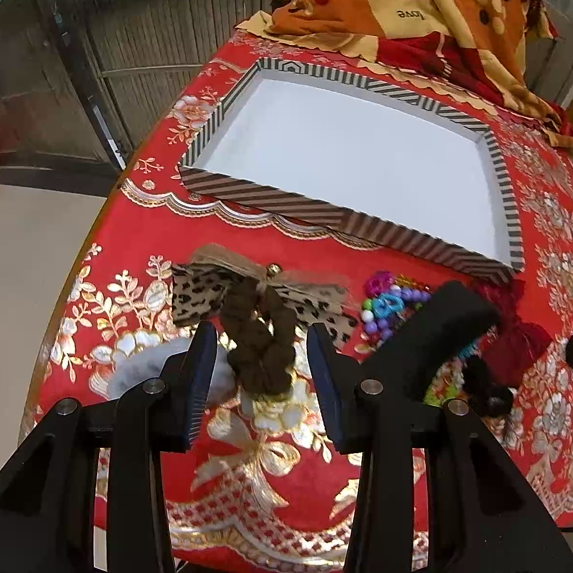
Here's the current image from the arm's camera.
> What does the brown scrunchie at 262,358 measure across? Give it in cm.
roughly 4 cm
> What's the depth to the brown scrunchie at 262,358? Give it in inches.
7 in from the camera.
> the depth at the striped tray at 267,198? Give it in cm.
Its depth is about 24 cm.
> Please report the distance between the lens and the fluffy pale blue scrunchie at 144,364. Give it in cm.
Roughly 17 cm from the viewpoint.
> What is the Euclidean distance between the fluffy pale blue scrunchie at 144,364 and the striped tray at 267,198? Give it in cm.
Close to 16 cm.
